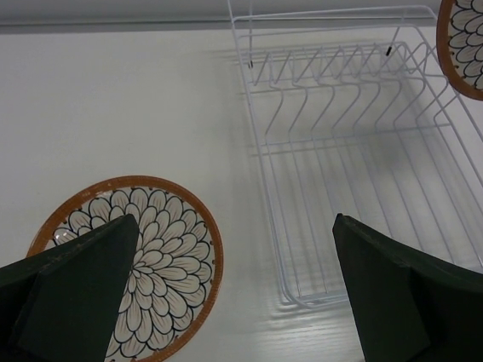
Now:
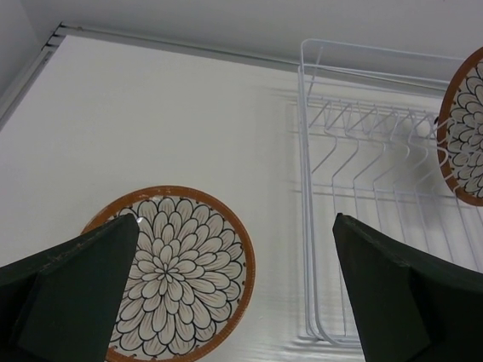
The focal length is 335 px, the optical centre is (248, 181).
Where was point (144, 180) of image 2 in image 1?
[91, 177]
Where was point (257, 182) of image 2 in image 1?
[212, 154]
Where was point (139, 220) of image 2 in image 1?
[93, 220]
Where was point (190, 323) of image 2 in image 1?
[166, 314]
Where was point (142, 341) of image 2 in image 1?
[119, 343]
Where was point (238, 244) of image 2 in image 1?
[202, 223]
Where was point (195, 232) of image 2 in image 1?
[155, 220]
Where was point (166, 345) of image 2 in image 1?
[145, 342]
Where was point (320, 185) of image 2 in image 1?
[278, 143]
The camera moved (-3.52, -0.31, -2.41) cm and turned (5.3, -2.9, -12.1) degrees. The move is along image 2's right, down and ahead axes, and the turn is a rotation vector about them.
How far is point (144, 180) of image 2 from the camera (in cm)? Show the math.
Match in image 1: (91, 177)
Lens distortion: small
Corrected for the turn = (91, 177) rotated by (-5.3, 2.9, 12.1) degrees = (112, 177)
Shift in x = 112 − 144 = -32 px
Pixels from centre = 112 − 248 = -136 px
Depth = (focal length × move right − pixels from centre × move ahead) / shift = (335 × (-3.52) − (-136) × (-2.41)) / (-32) = (-1179.2 − 327.76) / (-32) = -1506.96 / (-32) = 47.1 cm
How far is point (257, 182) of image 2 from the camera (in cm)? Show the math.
Match in image 1: (212, 154)
Lens distortion: small
Corrected for the turn = (212, 154) rotated by (-5.3, 2.9, 12.1) degrees = (232, 180)
Shift in x = 232 − 257 = -25 px
Pixels from centre = 232 − 248 = -16 px
Depth = (focal length × move right − pixels from centre × move ahead) / shift = (335 × (-3.52) − (-16) × (-2.41)) / (-25) = (-1179.2 − 38.56) / (-25) = -1217.76 / (-25) = 48.7 cm
